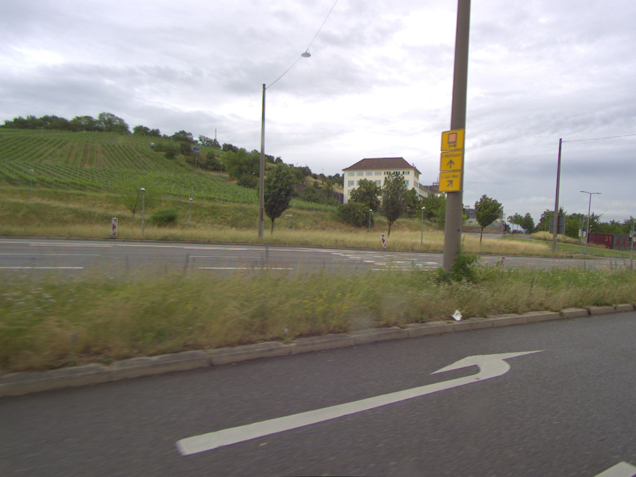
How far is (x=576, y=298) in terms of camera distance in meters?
8.67

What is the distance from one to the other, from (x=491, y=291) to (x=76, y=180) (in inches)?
2832

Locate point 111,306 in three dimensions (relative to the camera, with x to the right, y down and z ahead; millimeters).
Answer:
(-2947, 932, 5673)

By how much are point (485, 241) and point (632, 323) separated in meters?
37.6

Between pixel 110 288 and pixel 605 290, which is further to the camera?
pixel 605 290

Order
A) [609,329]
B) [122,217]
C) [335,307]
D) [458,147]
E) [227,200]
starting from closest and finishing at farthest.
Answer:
[335,307] < [609,329] < [458,147] < [122,217] < [227,200]

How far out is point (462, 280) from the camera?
26.1ft

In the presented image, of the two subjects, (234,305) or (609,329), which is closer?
(234,305)

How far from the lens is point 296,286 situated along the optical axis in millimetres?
6512

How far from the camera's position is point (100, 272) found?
21.1 feet

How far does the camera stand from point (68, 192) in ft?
176

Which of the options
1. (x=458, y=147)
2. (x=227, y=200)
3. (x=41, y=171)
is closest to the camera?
(x=458, y=147)

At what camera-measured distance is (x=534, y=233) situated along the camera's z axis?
3010 inches

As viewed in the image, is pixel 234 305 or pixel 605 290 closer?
pixel 234 305

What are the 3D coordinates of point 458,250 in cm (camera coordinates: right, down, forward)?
(327, 26, 897)

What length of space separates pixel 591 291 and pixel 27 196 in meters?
53.0

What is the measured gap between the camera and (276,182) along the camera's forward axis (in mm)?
36468

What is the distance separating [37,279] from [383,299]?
220 inches

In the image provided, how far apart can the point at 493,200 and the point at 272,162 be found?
26.6m

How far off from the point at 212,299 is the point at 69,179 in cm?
7514

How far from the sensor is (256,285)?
6.92m

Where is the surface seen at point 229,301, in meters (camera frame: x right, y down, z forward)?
(-1.31, 0.91, 5.83)

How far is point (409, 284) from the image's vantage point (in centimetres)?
765
